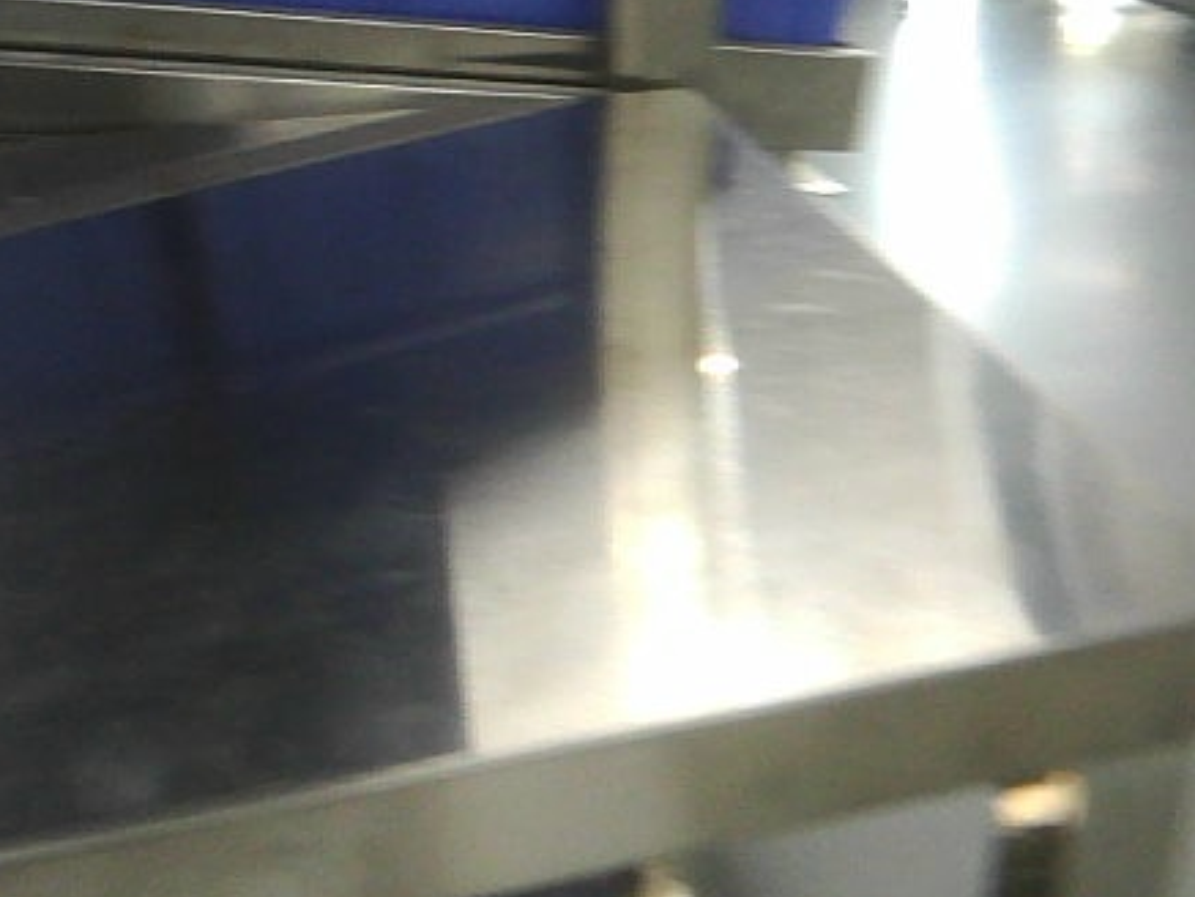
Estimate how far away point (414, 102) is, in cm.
80.4
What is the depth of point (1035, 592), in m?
0.338
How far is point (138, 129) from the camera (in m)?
0.750
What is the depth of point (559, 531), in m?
0.368
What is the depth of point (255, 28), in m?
0.790
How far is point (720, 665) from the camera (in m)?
0.313
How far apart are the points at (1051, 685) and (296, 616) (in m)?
0.180
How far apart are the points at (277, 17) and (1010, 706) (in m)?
0.639
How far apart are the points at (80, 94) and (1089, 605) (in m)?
0.624
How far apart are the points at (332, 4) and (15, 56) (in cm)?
18.1
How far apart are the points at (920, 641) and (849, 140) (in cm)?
62.8
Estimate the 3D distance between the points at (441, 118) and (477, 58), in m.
0.048
